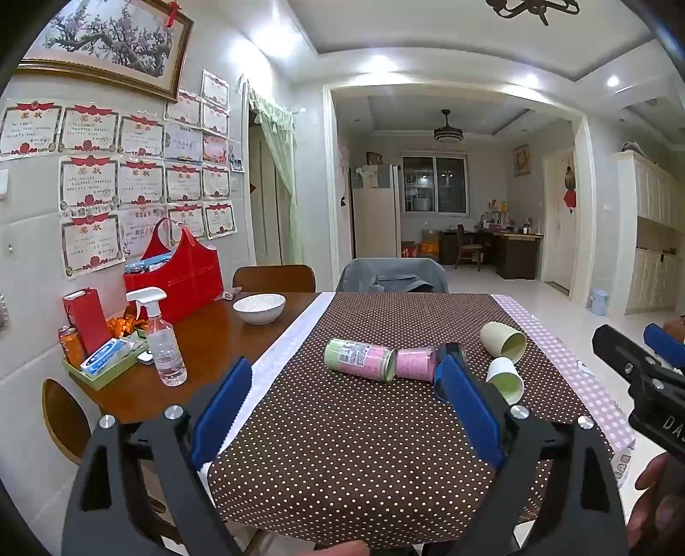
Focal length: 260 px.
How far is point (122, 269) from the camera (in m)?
0.718
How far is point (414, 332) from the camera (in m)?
0.669
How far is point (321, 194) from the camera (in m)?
2.534
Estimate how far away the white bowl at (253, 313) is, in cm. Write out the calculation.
Physical size ≈ 14.6 cm
Edges: (238, 313), (285, 304)
Size in pixels = √((285 − 238)² + (313 − 304)²) = 48 px
Depth = focal length × physical size / size in pixels = 260 × 14.6 / 48 = 79.1 cm
